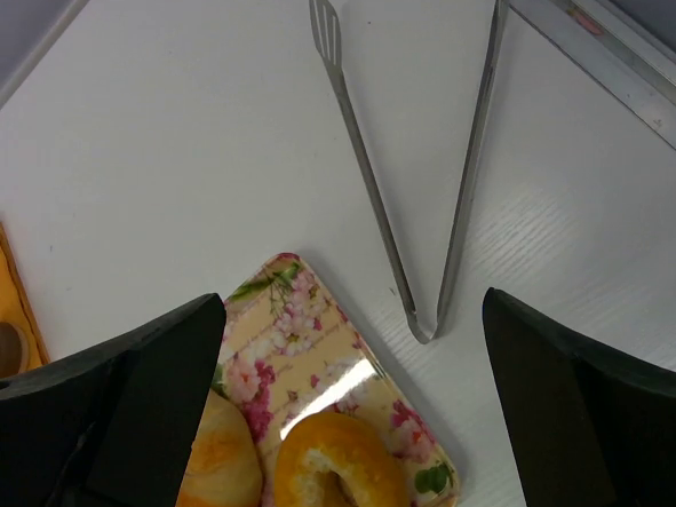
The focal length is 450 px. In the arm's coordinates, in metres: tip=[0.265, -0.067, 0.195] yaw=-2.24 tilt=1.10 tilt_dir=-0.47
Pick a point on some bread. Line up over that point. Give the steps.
Bread: pixel (222, 480)
Where the gripper would land: (454, 315)
Error right in the image: about -0.152 m
Error up in the image: about -0.109 m
Image right, in the arm's axes = (cos(yaw), sin(yaw)) = (cos(-2.24), sin(-2.24)) = (-0.620, -0.784)
Image up, in the arm's axes = (-sin(yaw), cos(yaw)) = (0.784, -0.620)
Move = error right * image right + error up * image up = -0.152 * (-0.620, -0.784) + (-0.109) * (0.784, -0.620) = (0.009, 0.187) m
Goal = tip + move = (0.265, -0.067) + (0.009, 0.187) = (0.274, 0.120) m
Distance to move = sqrt(0.009^2 + 0.187^2) = 0.187 m
Lined up before moving (within 0.02 m)? 0.187 >= 0.02, so no
